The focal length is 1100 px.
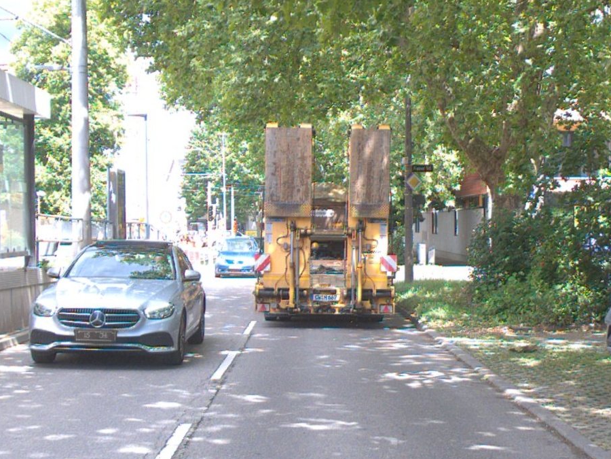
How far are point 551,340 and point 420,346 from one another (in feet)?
6.88

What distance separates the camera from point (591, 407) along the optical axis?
403 inches

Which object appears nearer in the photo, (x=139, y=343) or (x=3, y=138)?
(x=139, y=343)

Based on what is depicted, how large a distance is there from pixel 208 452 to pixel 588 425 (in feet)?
11.1

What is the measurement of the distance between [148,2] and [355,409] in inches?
568

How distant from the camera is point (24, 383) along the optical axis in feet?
39.6

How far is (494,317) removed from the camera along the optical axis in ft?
63.7

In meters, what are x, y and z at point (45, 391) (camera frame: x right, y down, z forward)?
(-2.70, 1.60, 11.49)

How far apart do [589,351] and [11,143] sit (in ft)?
30.8

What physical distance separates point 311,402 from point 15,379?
3.63 metres

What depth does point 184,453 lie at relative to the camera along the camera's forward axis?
26.8ft

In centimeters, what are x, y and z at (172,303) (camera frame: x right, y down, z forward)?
(-168, 89, 1390)

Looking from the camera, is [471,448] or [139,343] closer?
[471,448]

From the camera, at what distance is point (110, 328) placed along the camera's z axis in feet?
44.7

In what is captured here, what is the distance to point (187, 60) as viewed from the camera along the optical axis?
84.1 feet

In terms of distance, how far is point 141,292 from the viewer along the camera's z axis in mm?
14108

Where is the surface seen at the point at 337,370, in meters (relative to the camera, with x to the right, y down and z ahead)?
(0.40, 1.68, 13.64)

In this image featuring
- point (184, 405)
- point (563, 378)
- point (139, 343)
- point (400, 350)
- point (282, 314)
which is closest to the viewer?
point (184, 405)

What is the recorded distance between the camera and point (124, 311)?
44.7 feet

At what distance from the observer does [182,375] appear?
42.6 ft

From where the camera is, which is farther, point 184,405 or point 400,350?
point 400,350

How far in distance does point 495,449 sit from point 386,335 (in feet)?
34.5

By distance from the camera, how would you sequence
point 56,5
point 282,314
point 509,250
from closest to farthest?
1. point 282,314
2. point 509,250
3. point 56,5
